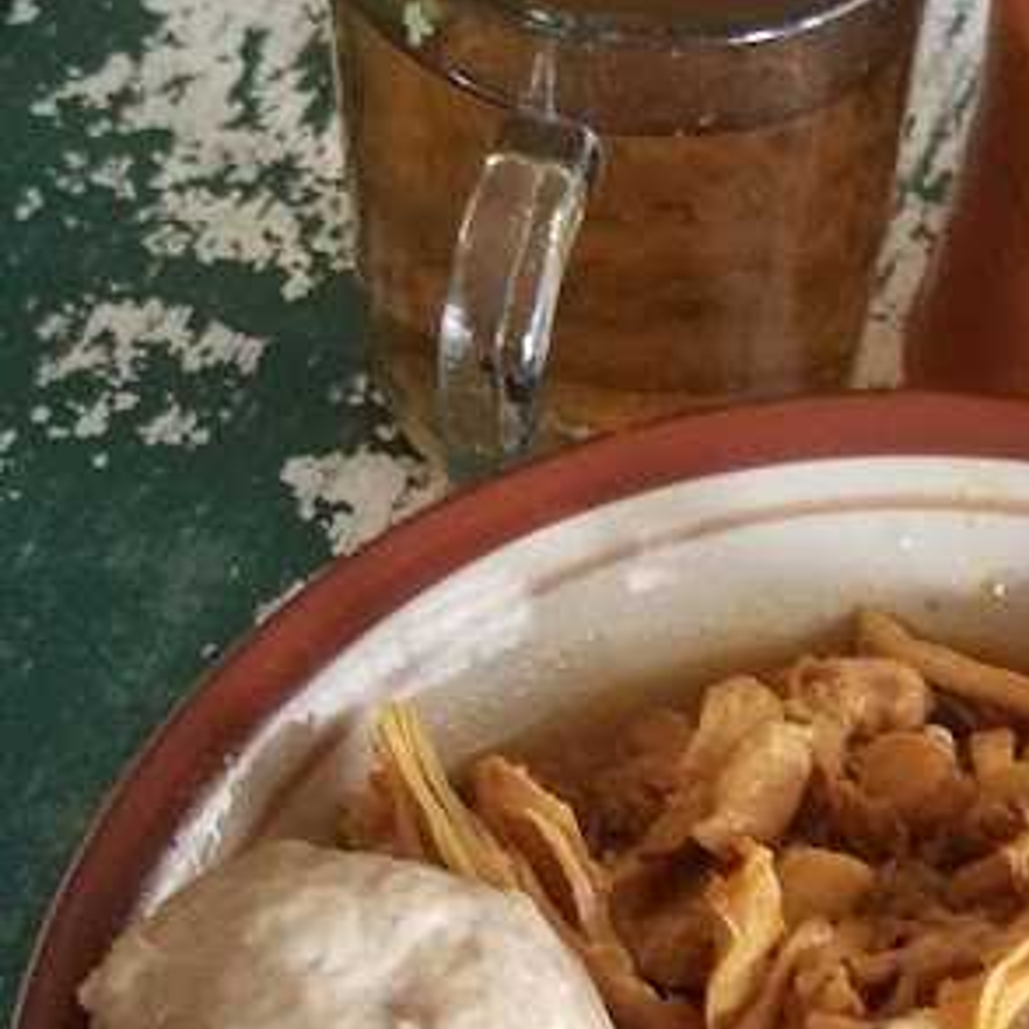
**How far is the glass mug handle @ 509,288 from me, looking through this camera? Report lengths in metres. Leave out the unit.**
0.443

